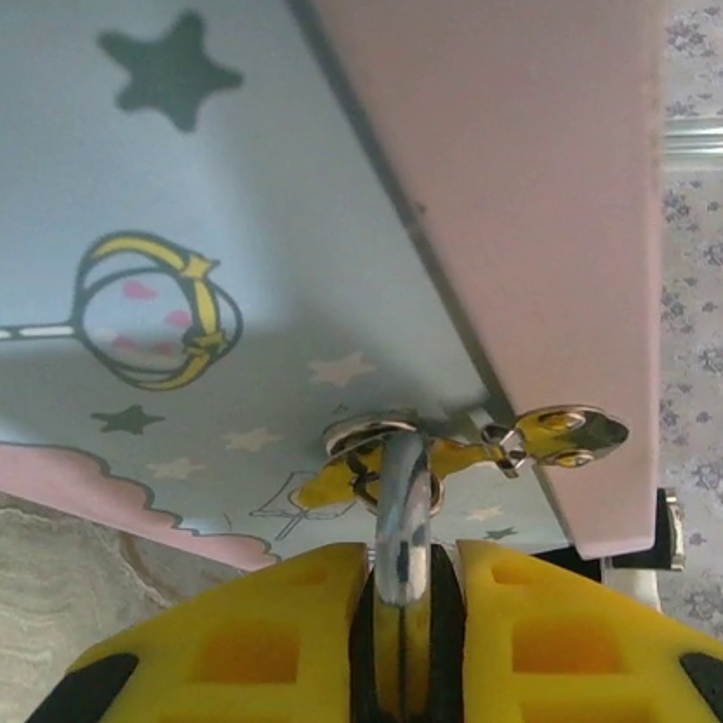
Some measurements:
gripper translation to the padlock at 398,492:
0.0in right, 0.9in up and 0.4in back
side shift to align with the tin at 92,171:
0.8in left
